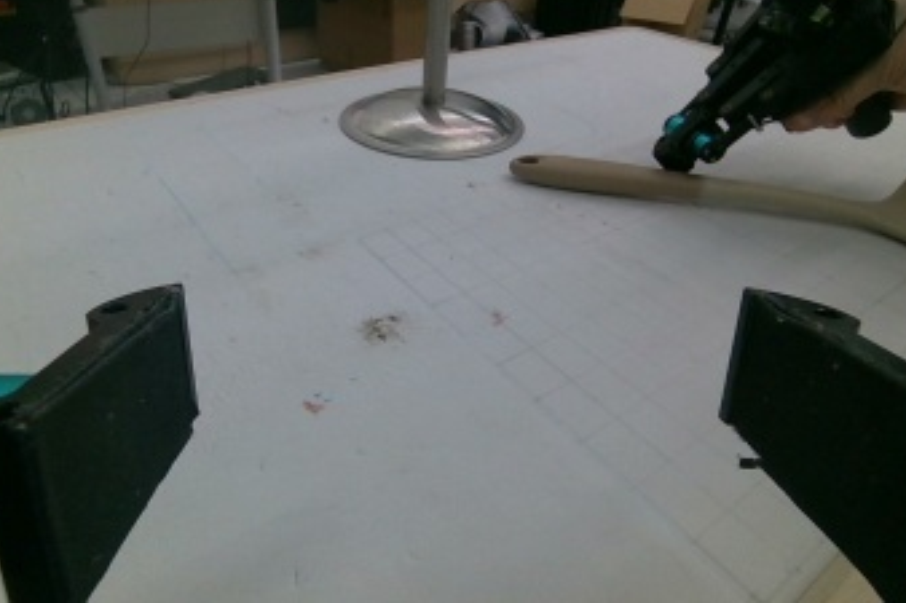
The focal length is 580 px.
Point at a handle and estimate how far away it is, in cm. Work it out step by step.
Position in the image: (566, 172)
Edge pixels: (513, 166), (870, 209)
Size in pixels = sqrt((870 - 513)**2 + (209 - 166)**2) = 360 px
Actual size ~ 22.1 cm
Depth = focal length * actual size / size in pixels = 580 * 22.1 / 360 = 35.6 cm
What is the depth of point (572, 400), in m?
0.24
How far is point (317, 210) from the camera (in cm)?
35.8
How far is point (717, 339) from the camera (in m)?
0.27
